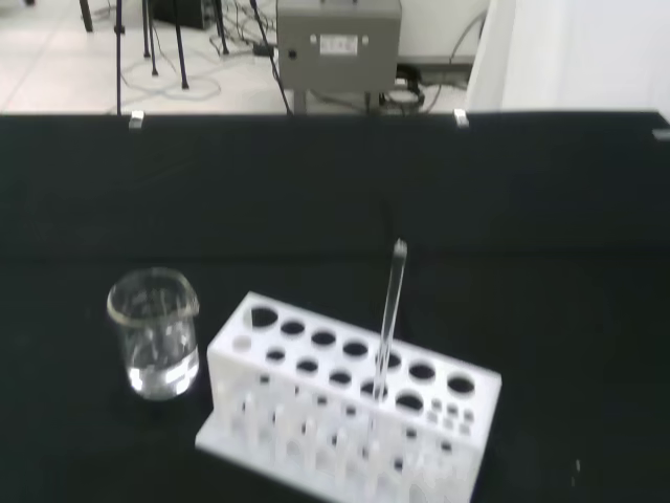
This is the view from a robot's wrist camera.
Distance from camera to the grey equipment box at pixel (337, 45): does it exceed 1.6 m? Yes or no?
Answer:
Yes
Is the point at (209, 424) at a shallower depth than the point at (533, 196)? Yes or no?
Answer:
Yes
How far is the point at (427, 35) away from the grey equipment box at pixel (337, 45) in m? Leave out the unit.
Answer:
0.5
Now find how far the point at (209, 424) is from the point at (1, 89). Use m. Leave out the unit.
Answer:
2.5
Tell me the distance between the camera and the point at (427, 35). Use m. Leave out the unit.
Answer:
2.7
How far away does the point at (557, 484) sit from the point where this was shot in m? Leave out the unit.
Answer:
0.5
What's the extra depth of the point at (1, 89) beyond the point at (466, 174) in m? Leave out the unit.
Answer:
1.7
